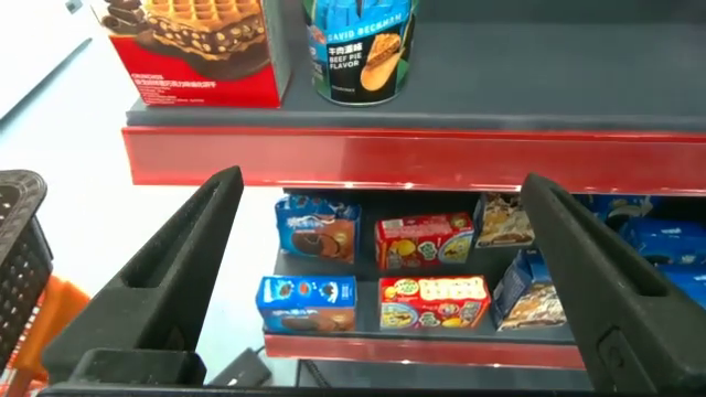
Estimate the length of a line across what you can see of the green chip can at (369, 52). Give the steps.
True size ≈ 5.8 cm
Opposite edges: (311, 52), (407, 52)
Size in the image = 407 - 311 = 96 px
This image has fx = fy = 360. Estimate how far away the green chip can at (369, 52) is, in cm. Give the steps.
Depth = focal length · true size / size in the image = 360 · 5.8 / 96 = 21.8 cm
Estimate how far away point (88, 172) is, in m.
1.49
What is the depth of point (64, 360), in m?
0.06
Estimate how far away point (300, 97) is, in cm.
23.9
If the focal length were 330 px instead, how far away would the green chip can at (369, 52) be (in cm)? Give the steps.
Depth = focal length · true size / size in the image = 330 · 5.8 / 96 = 19.9 cm
